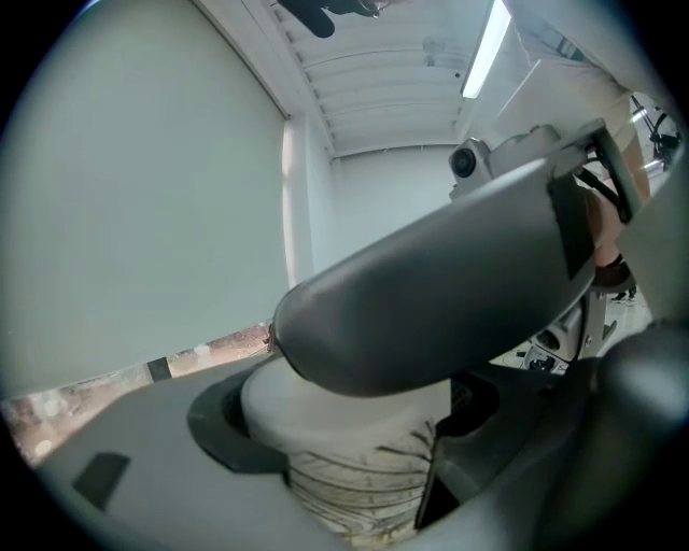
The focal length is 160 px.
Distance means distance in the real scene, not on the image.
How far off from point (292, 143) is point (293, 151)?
0.107m

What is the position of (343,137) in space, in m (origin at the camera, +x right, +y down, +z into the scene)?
(-0.047, -2.085, 2.041)

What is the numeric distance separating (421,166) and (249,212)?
2.470 metres

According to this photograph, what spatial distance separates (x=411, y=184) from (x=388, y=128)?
3.040 feet

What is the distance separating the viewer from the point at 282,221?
4.043ft

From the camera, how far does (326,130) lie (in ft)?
5.729

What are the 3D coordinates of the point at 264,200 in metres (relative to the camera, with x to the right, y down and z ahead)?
(-0.579, -0.515, 1.011)

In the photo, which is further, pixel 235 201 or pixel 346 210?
pixel 346 210

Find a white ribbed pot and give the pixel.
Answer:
(354, 478)

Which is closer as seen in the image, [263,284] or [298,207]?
[263,284]

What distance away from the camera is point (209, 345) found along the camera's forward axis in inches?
27.70

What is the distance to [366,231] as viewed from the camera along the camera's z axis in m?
2.207

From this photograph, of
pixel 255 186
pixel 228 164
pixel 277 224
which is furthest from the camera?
pixel 277 224

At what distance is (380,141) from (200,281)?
2816 mm

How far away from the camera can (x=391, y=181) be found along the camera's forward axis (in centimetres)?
216.1

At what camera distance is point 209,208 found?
596mm

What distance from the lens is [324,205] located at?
169.1 cm

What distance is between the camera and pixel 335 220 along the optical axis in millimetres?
2131
